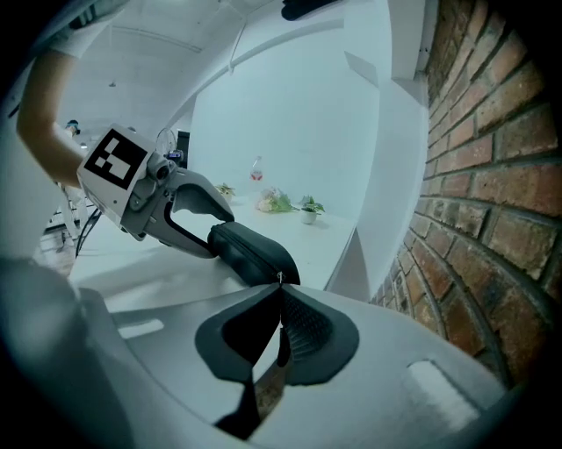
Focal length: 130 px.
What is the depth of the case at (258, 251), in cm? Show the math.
Actual size ≈ 5.7 cm
Edges: (237, 273), (271, 239)
Size in the image = sqrt((271 - 237)^2 + (273 - 239)^2) = 48 px
Depth = focal length * actual size / size in the image = 130 * 5.7 / 48 = 15.4 cm
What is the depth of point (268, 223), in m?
0.398
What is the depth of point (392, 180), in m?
0.400
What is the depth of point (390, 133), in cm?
36.4
